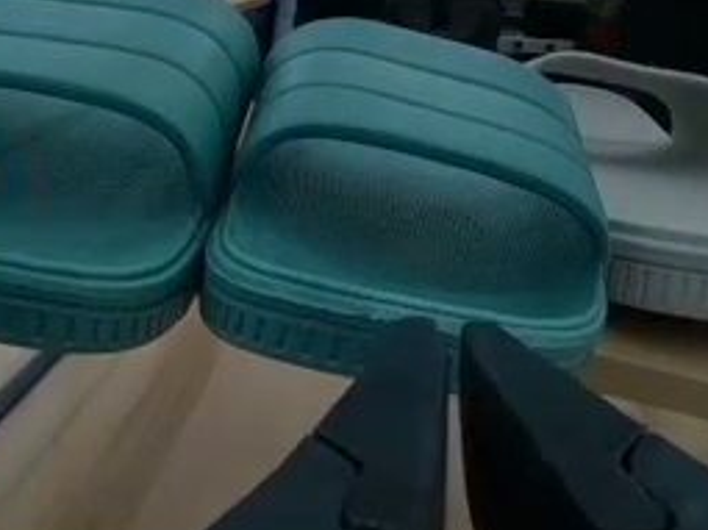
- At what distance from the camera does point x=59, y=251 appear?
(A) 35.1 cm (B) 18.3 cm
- B
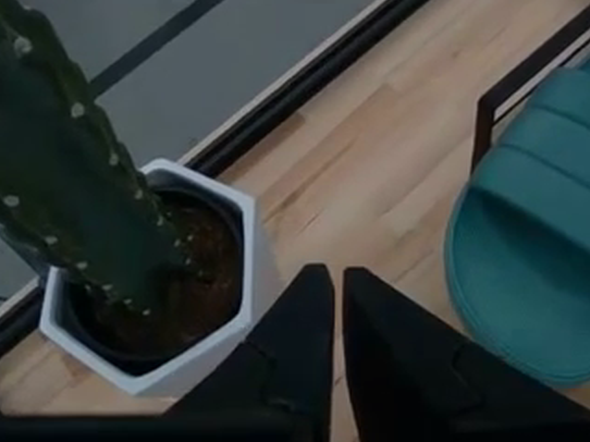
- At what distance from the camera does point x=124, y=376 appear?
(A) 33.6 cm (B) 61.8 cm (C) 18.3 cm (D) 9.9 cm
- A
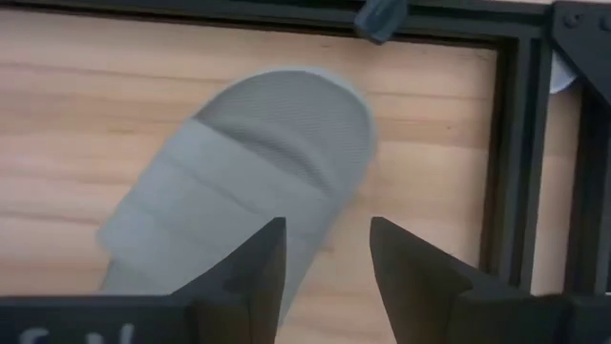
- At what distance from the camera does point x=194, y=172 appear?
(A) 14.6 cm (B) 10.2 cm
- A
